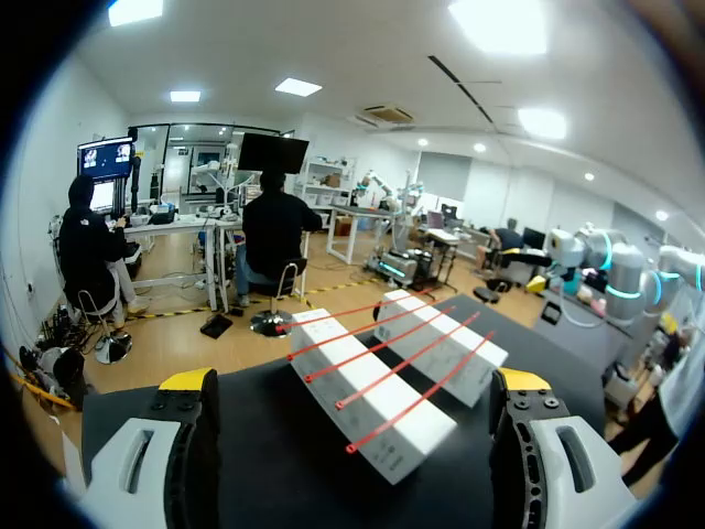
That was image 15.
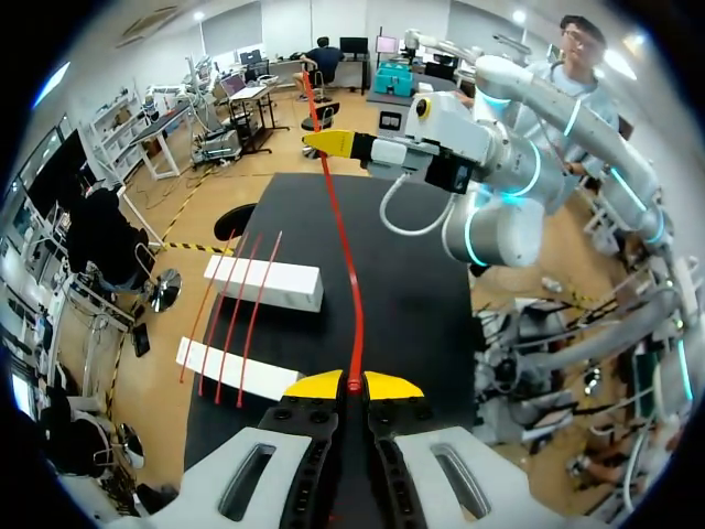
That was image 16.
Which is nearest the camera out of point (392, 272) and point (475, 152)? point (475, 152)
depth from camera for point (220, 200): 1.85 m
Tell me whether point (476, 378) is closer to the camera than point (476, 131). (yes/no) no
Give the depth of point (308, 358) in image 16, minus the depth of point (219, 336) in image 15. -0.92 m
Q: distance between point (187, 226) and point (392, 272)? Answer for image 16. 2.01 m
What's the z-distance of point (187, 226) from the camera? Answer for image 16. 1.69 m
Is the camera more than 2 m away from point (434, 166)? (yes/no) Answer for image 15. yes
